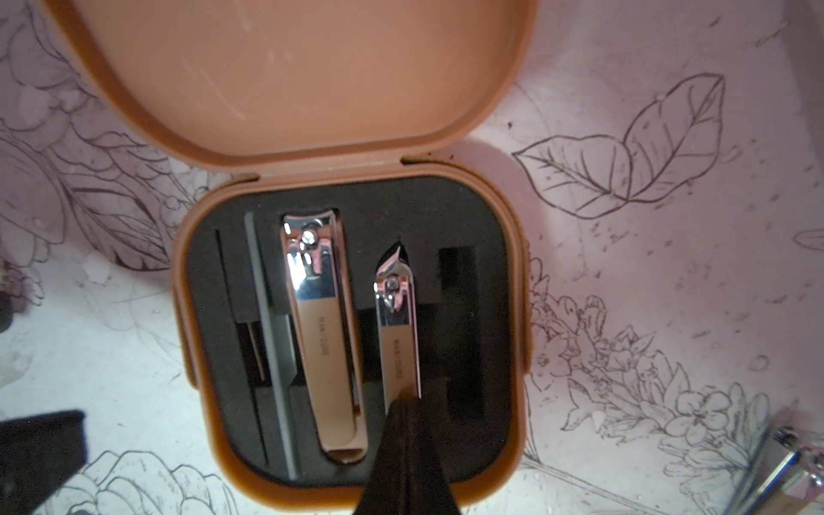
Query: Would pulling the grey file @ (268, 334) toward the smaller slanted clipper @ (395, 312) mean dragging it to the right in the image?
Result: yes
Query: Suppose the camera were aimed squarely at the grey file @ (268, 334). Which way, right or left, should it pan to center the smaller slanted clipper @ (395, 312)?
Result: right
